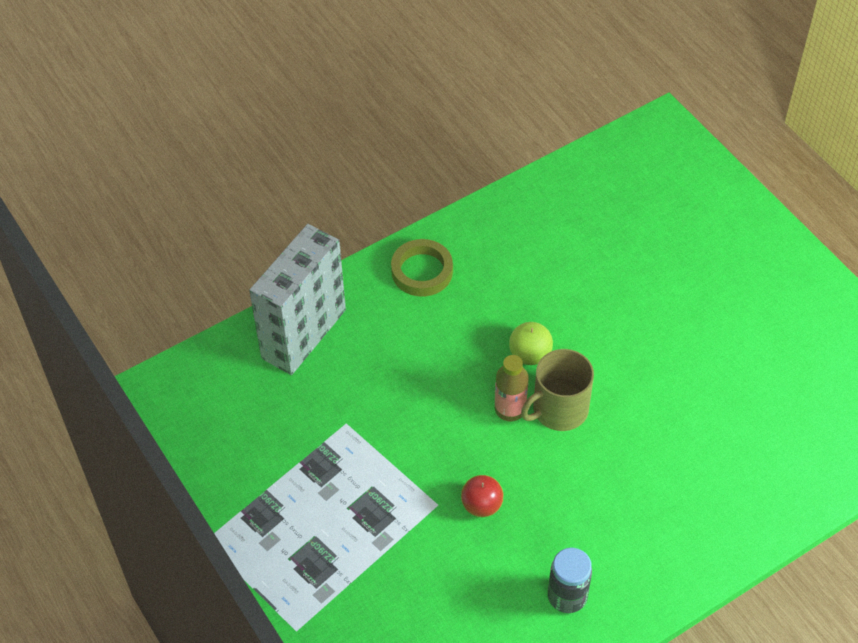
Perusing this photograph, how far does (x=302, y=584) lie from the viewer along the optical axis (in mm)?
2316

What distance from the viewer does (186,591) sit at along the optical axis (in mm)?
2094

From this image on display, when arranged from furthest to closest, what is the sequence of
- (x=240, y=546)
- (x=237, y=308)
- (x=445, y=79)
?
1. (x=445, y=79)
2. (x=237, y=308)
3. (x=240, y=546)

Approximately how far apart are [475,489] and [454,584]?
145mm

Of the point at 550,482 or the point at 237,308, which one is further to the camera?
the point at 237,308

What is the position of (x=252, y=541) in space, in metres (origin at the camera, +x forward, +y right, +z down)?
(2.359, -0.271, 0.337)

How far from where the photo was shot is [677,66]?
13.005ft

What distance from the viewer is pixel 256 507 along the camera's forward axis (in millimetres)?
2392

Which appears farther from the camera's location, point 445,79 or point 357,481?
point 445,79

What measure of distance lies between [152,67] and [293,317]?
68.99 inches

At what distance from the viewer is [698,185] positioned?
9.045 feet

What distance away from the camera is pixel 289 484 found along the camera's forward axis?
2.415 metres

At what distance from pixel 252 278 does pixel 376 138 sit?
1.699 ft

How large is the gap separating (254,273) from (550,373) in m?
1.281

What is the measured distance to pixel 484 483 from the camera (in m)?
2.346

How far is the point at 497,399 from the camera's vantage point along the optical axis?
2449 millimetres

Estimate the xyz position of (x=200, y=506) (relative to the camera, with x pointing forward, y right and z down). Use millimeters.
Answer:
(2394, -356, 289)
